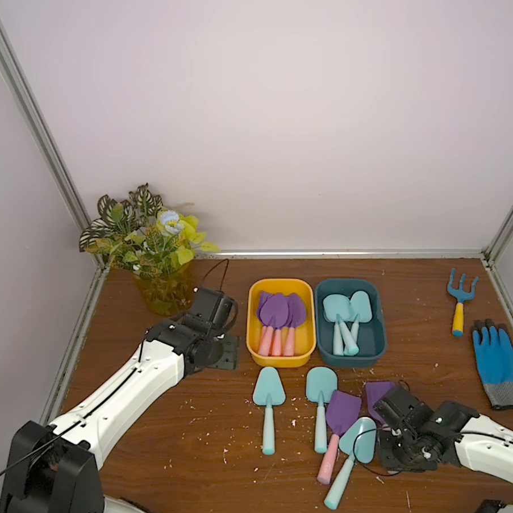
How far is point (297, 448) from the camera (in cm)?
87.1
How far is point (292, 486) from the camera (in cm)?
82.5
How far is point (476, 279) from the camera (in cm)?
115.1
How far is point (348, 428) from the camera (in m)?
0.881
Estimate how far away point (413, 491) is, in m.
0.817
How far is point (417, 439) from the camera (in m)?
0.626
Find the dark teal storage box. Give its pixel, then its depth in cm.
(373, 340), 102.7 cm
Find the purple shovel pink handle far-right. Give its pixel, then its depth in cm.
(295, 307), 109.0 cm
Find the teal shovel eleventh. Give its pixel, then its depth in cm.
(360, 301), 108.9 cm
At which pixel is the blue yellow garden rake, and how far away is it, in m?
(461, 295), 1.127 m
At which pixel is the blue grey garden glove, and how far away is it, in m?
(501, 367), 0.979 m
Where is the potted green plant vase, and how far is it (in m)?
(159, 246), 0.990 m
